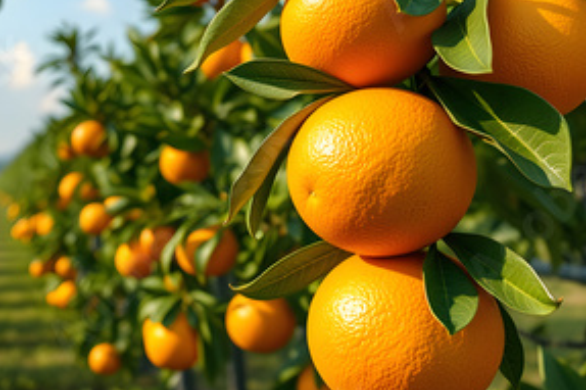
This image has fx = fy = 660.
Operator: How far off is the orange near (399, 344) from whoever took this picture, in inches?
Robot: The orange near (399, 344) sits about 10.4 in away.
